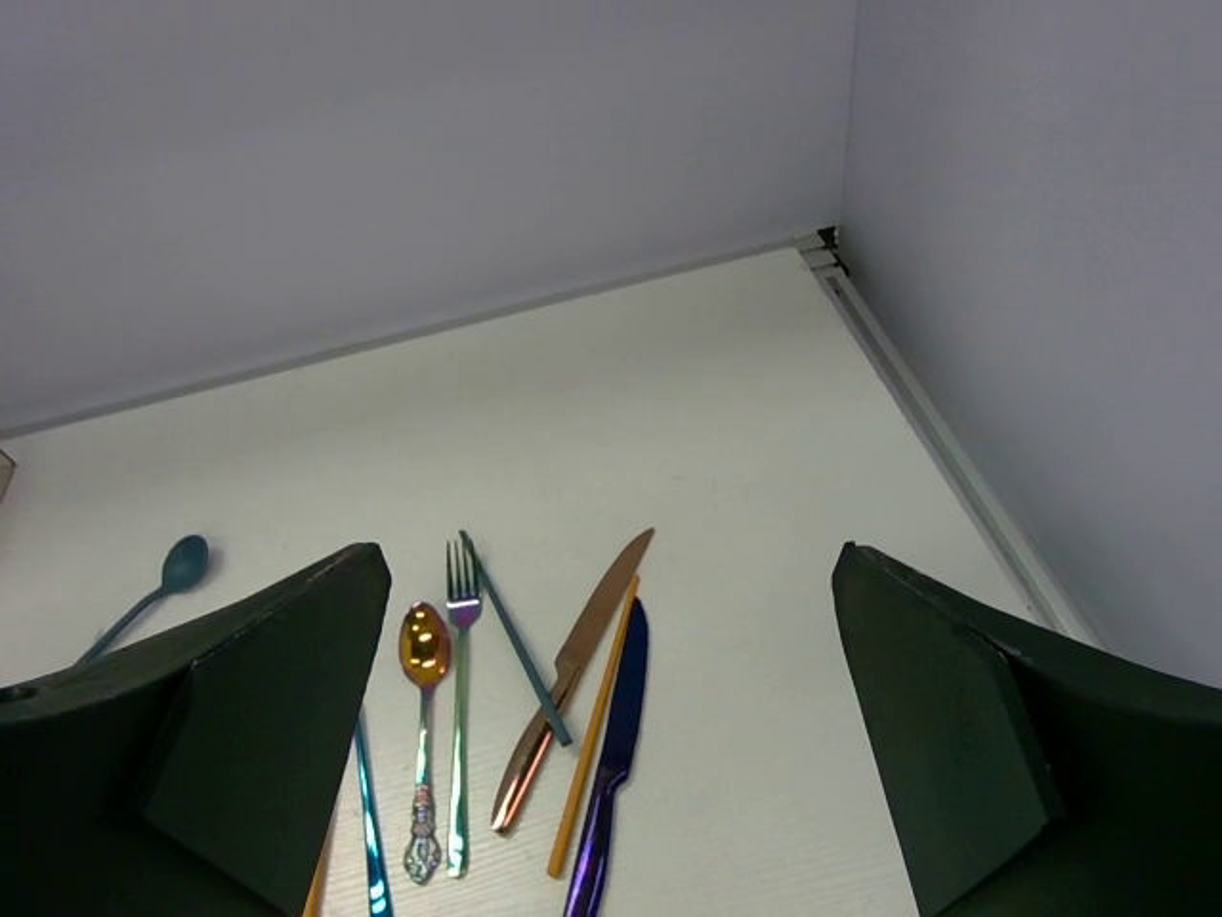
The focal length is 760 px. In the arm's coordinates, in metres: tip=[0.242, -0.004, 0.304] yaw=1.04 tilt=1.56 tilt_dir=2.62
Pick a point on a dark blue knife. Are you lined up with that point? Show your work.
Dark blue knife: pixel (617, 755)
Spot straight below the gripper: (700, 886)
Gap right in the image ≈ -0.042 m
Gap up in the image ≈ 0.067 m
Image right, in the arm's axes = (cos(yaw), sin(yaw)) = (cos(1.04), sin(1.04)) = (0.506, 0.862)
Image up, in the arm's axes = (-sin(yaw), cos(yaw)) = (-0.862, 0.506)
Move = gap right · image right + gap up · image up = -0.042 · (0.506, 0.862) + 0.067 · (-0.862, 0.506) = (-0.079, -0.002) m
Target = tip + move = (0.242, -0.004) + (-0.079, -0.002) = (0.163, -0.006) m
Distance to move = √((-0.079)² + (-0.002)²) = 0.079 m
Lined up (within 0.02 m)? 0.079 ≥ 0.02, so no
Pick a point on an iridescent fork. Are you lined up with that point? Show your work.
Iridescent fork: pixel (464, 602)
Spot straight below the gripper: (700, 886)
Gap right in the image ≈ -0.145 m
Gap up in the image ≈ 0.172 m
Image right, in the arm's axes = (cos(yaw), sin(yaw)) = (cos(1.04), sin(1.04)) = (0.506, 0.862)
Image up, in the arm's axes = (-sin(yaw), cos(yaw)) = (-0.862, 0.506)
Move = gap right · image right + gap up · image up = -0.145 · (0.506, 0.862) + 0.172 · (-0.862, 0.506) = (-0.222, -0.038) m
Target = tip + move = (0.242, -0.004) + (-0.222, -0.038) = (0.020, -0.042) m
Distance to move = √((-0.222)² + (-0.038)²) = 0.225 m
Lined up (within 0.02 m)? 0.225 ≥ 0.02, so no
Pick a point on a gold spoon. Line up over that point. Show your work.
Gold spoon: pixel (422, 635)
Spot straight below the gripper: (700, 886)
Gap right in the image ≈ -0.164 m
Gap up in the image ≈ 0.141 m
Image right, in the arm's axes = (cos(yaw), sin(yaw)) = (cos(1.04), sin(1.04)) = (0.506, 0.862)
Image up, in the arm's axes = (-sin(yaw), cos(yaw)) = (-0.862, 0.506)
Move = gap right · image right + gap up · image up = -0.164 · (0.506, 0.862) + 0.141 · (-0.862, 0.506) = (-0.205, -0.070) m
Target = tip + move = (0.242, -0.004) + (-0.205, -0.070) = (0.037, -0.074) m
Distance to move = √((-0.205)² + (-0.070)²) = 0.217 m
Lined up before the move (within 0.02 m)? 0.217 ≥ 0.02, so no
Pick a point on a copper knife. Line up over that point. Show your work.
Copper knife: pixel (596, 616)
Spot straight below the gripper: (700, 886)
Gap right in the image ≈ -0.055 m
Gap up in the image ≈ 0.157 m
Image right, in the arm's axes = (cos(yaw), sin(yaw)) = (cos(1.04), sin(1.04)) = (0.506, 0.862)
Image up, in the arm's axes = (-sin(yaw), cos(yaw)) = (-0.862, 0.506)
Move = gap right · image right + gap up · image up = -0.055 · (0.506, 0.862) + 0.157 · (-0.862, 0.506) = (-0.163, 0.032) m
Target = tip + move = (0.242, -0.004) + (-0.163, 0.032) = (0.079, 0.028) m
Distance to move = √((-0.163)² + 0.032²) = 0.166 m
Lined up before the move (within 0.02 m)? 0.166 ≥ 0.02, so no
